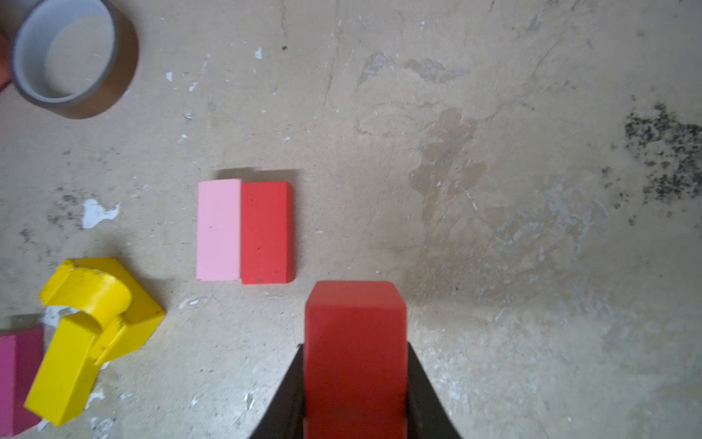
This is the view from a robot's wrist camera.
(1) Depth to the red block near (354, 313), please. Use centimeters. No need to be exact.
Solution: Relative to the camera, the red block near (354, 313) sits at a depth of 7 centimeters.
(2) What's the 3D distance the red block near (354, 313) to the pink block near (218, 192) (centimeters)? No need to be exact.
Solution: Going straight from the red block near (354, 313) to the pink block near (218, 192) covers 13 centimeters.
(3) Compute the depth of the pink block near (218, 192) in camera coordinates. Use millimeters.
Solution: The distance between the lens and the pink block near (218, 192) is 159 millimeters.
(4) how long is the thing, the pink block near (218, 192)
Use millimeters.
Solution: The overall length of the pink block near (218, 192) works out to 60 millimeters.
